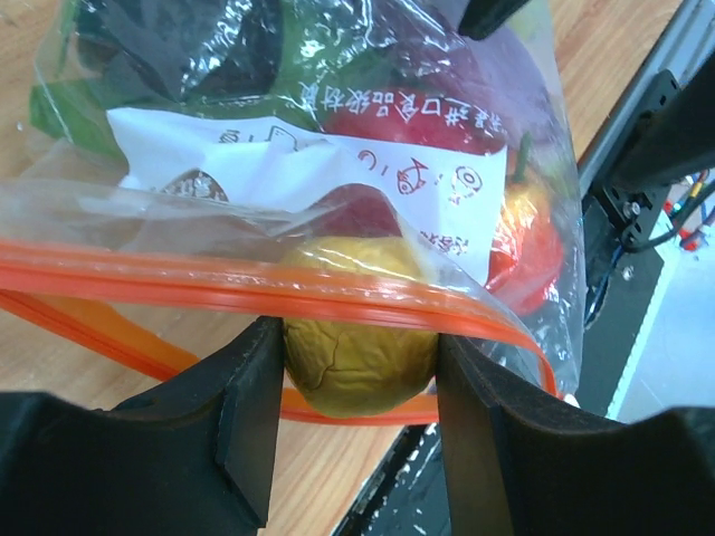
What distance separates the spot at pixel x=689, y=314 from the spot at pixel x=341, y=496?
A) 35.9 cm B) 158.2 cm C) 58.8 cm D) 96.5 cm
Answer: A
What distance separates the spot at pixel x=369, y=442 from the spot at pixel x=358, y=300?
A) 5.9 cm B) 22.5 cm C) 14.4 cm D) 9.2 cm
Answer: C
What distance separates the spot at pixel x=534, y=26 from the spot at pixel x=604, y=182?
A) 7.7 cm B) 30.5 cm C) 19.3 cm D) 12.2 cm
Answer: C
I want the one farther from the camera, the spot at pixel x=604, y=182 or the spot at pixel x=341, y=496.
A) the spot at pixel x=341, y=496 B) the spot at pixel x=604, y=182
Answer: B
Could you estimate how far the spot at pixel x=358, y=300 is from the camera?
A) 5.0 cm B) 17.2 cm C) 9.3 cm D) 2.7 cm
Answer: C
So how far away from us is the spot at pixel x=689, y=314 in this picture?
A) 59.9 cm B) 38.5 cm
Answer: B
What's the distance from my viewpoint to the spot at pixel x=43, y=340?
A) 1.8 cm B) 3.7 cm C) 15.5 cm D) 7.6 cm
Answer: C
